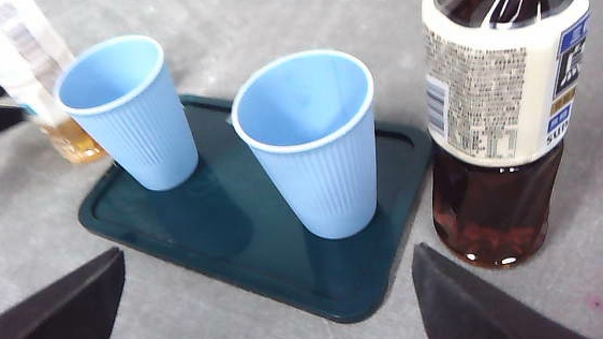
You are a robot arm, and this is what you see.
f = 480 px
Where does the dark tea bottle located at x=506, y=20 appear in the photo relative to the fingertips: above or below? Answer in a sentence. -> In the photo, the dark tea bottle located at x=506, y=20 is above the fingertips.
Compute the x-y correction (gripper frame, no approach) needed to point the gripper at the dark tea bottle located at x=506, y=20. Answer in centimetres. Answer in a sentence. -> In the gripper's frame, pointing the fingers straight at the dark tea bottle located at x=506, y=20 calls for a shift of 8.5 centimetres to the right and 5.1 centimetres up.
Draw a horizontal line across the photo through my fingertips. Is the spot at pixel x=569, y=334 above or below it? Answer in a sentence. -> In the photo, the spot at pixel x=569, y=334 is below the fingertips.
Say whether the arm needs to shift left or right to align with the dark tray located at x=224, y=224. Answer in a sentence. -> In the photo, the dark tray located at x=224, y=224 is found to the left of the gripper.
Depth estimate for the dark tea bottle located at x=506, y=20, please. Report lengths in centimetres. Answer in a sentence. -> The camera is separated from the dark tea bottle located at x=506, y=20 by 17.5 centimetres.
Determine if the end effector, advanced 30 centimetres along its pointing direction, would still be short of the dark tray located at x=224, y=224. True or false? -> False
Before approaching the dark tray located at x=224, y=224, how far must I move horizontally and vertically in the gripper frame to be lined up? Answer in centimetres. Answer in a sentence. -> To line the gripper up with the dark tray located at x=224, y=224 in its own frame, it should move 3.3 centimetres to the left and 11.3 centimetres down.
